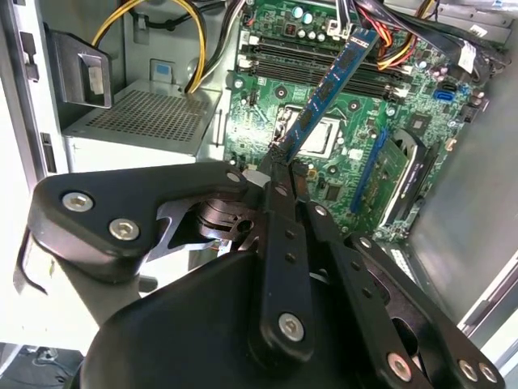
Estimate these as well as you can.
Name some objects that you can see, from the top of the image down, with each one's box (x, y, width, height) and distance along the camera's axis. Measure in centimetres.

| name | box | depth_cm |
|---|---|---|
| green expansion card | [224, 0, 262, 241] | 34.0 |
| yellow cable | [92, 0, 114, 92] | 23.6 |
| yellow cable | [378, 0, 55, 70] | 24.4 |
| black cable bundle | [354, 0, 157, 83] | 22.4 |
| black cable bundle | [206, 0, 37, 73] | 28.5 |
| black cable bundle | [130, 1, 94, 31] | 29.3 |
| yellow cable | [380, 28, 12, 19] | 25.0 |
| black RAM slot | [252, 51, 151, 32] | 30.0 |
| black RAM slot | [257, 61, 136, 30] | 30.6 |
| black RAM slot | [253, 65, 140, 35] | 30.9 |
| perforated metal drive cage | [63, 80, 157, 76] | 24.7 |

